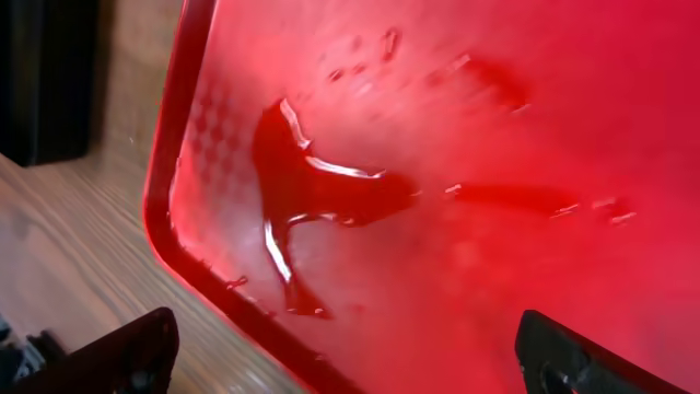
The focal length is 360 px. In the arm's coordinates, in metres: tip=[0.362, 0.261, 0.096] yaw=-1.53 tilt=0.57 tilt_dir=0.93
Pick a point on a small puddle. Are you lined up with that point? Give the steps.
Small puddle: at (317, 187)
Spot straight below the gripper: (435, 246)
Gap right in the image: about -0.073 m
Gap up in the image: about 0.029 m
Image right, in the arm's axes = (cos(yaw), sin(yaw)) = (cos(-1.53), sin(-1.53)) = (0.041, -0.999)
Image up, in the arm's axes = (-sin(yaw), cos(yaw)) = (0.999, 0.041)
Move = gap right * image right + gap up * image up = -0.073 * (0.041, -0.999) + 0.029 * (0.999, 0.041) = (0.026, 0.074) m
Goal = tip + move = (0.362, 0.261) + (0.026, 0.074) = (0.388, 0.335) m
Distance to move = sqrt(0.026^2 + 0.074^2) = 0.078 m
Lined up (within 0.02 m)? 0.078 >= 0.02, so no
